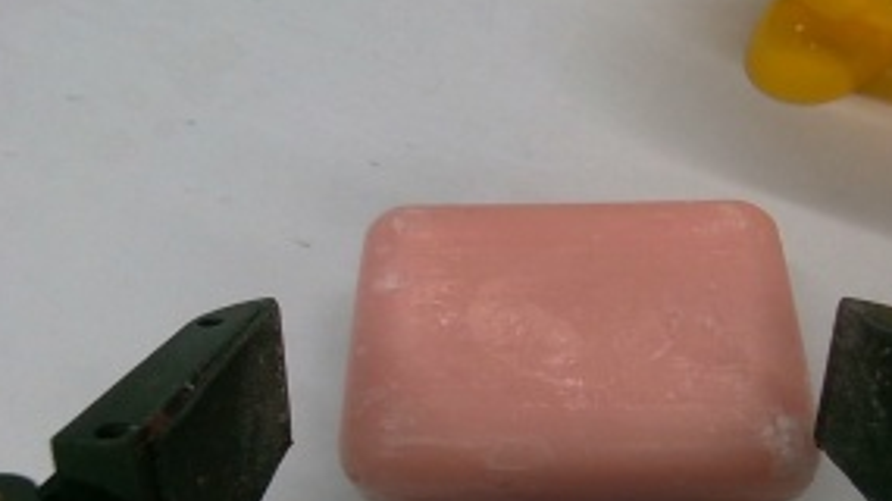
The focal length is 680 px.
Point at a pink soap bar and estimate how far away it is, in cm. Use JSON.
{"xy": [577, 380], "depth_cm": 11.0}
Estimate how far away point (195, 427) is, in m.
0.07
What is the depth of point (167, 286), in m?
0.15
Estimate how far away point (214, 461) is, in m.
0.08
